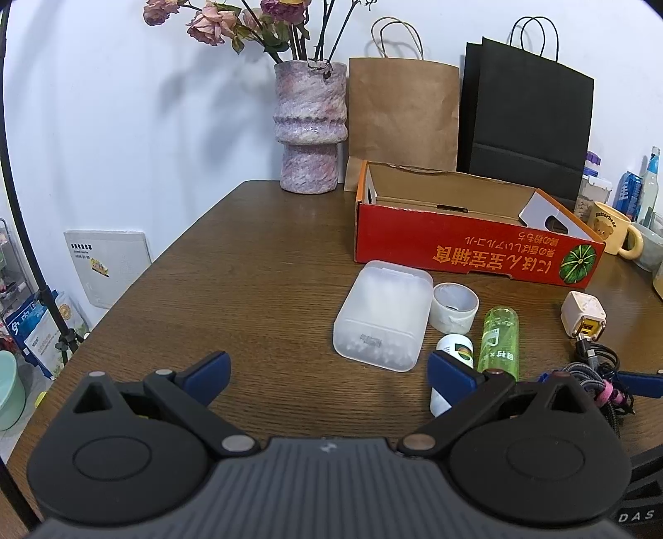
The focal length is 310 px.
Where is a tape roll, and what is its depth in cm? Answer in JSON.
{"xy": [459, 300], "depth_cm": 26.6}
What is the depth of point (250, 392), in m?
0.198
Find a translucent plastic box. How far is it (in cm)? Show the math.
Location: (381, 322)
Endpoints: (344, 303), (426, 325)
Size in pixels = √((426 - 344)² + (325 - 303)²) = 85 px
Real size ≈ 6.2 cm
Distance from the camera = focal length × real size / size in pixels = 310 × 6.2 / 85 = 22.6 cm
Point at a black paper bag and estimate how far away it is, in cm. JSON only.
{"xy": [526, 107], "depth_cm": 39.9}
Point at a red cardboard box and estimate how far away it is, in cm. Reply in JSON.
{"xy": [438, 221], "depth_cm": 29.9}
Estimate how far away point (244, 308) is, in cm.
27.5
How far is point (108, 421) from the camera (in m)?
0.055
